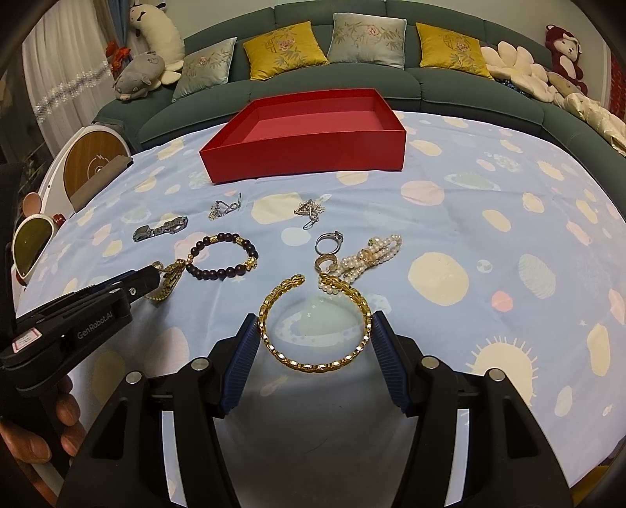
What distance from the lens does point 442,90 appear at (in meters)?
0.698

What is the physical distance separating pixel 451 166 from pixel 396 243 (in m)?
0.166

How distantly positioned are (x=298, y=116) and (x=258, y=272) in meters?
0.369

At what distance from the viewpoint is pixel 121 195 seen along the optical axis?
1.111 ft

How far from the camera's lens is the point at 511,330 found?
0.121 metres

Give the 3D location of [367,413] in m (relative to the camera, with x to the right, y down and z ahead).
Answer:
(0.030, 0.089, 0.110)

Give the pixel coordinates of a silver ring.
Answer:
[329,242]

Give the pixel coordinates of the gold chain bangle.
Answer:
[313, 324]

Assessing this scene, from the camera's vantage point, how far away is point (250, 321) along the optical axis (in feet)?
0.351

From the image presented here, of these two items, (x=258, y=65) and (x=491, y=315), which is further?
(x=258, y=65)

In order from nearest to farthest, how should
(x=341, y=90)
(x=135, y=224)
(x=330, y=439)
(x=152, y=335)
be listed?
(x=330, y=439) → (x=152, y=335) → (x=135, y=224) → (x=341, y=90)

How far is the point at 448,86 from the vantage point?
0.691 metres

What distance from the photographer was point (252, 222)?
0.225 meters

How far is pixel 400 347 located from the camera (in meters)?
0.082

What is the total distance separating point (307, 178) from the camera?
0.263 metres

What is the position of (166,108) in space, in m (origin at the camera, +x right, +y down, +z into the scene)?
(-0.817, -0.808, 0.978)

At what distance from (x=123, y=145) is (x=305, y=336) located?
1444mm

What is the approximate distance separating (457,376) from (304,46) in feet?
4.739

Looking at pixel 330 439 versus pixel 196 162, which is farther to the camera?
pixel 196 162
